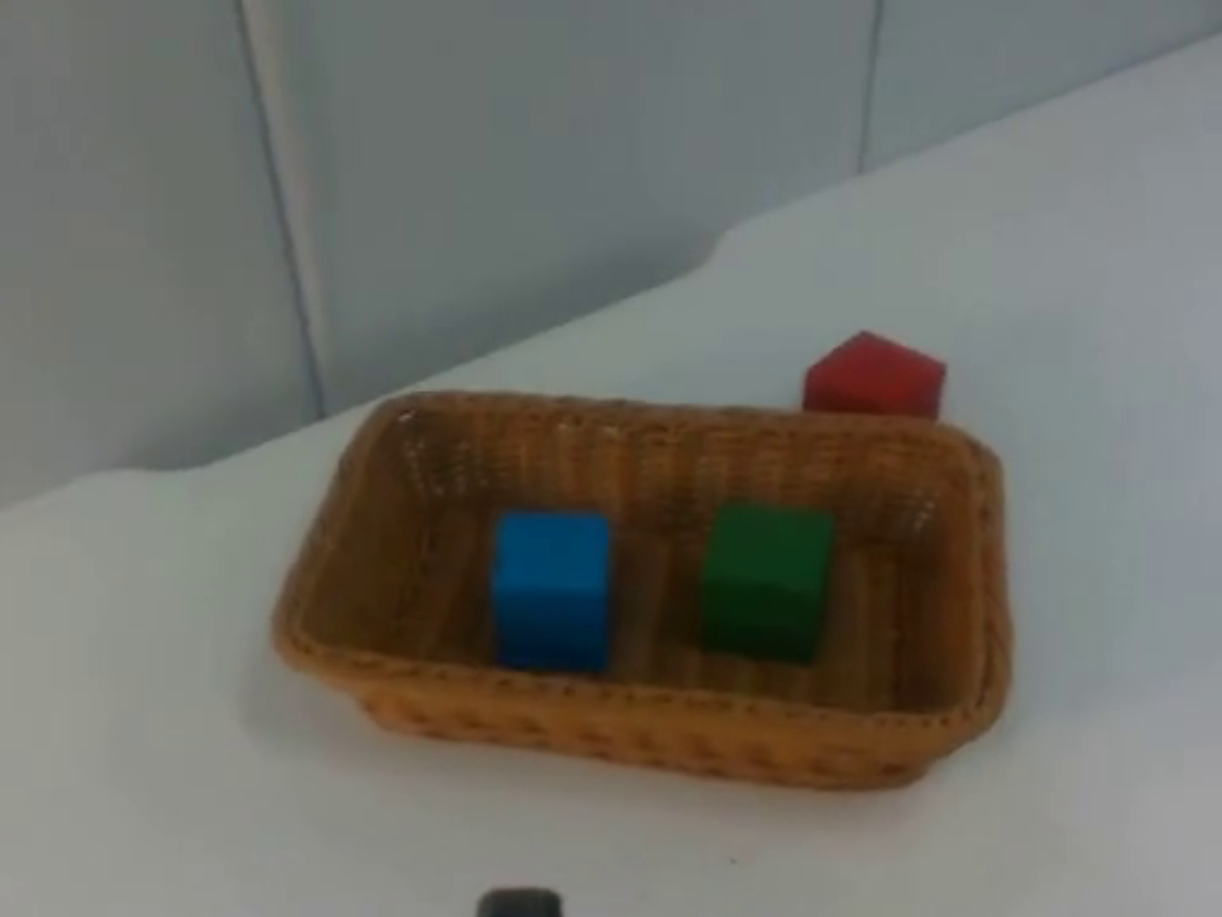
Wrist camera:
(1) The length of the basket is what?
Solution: 29.1 cm
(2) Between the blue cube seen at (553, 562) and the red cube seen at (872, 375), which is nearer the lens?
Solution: the blue cube
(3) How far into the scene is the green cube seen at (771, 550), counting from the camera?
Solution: 62.0 cm
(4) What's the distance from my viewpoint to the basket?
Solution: 67.5 cm
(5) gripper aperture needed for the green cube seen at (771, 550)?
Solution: 5.0 cm
